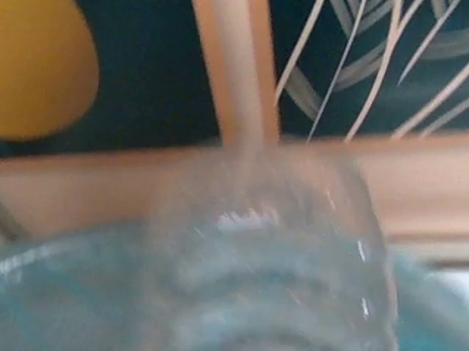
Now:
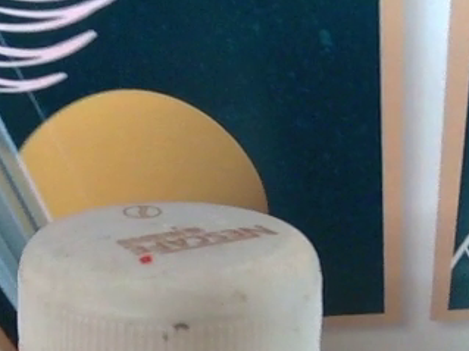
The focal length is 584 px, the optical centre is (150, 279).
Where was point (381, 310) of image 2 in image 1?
[220, 144]
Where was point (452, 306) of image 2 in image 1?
[283, 140]
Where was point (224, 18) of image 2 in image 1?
out of view
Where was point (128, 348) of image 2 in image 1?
out of view
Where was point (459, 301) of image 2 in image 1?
[289, 135]
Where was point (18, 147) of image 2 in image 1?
out of view
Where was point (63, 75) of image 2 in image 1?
out of view
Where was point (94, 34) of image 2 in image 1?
out of view
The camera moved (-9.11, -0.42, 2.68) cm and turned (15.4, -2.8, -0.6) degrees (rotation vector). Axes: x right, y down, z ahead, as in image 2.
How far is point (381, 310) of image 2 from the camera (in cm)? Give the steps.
In image 1: (220, 144)
Lens distortion: small
With the camera's turn undone = (220, 144) rotated by (-15.4, 2.8, 0.6) degrees = (248, 304)
Shift in x = 248 − 381 = -133 px
Pixels from centre = 248 − 150 = 98 px
Depth = (focal length × move right − pixels from centre × move ahead) ÷ shift = (584 × (-9.11) − 98 × 2.68) ÷ (-133) = (-5320.24 − 262.64) ÷ (-133) = -5582.88 ÷ (-133) = 42.0 cm
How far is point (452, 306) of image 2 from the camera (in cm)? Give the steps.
In image 1: (283, 140)
Lens distortion: small
With the camera's turn undone = (283, 140) rotated by (-15.4, 2.8, 0.6) degrees = (310, 300)
Shift in x = 310 − 452 = -142 px
Pixels from centre = 310 − 150 = 160 px
Depth = (focal length × move right − pixels from centre × move ahead) ÷ shift = (584 × (-9.11) − 160 × 2.68) ÷ (-142) = (-5320.24 − 428.8) ÷ (-142) = -5749.04 ÷ (-142) = 40.5 cm
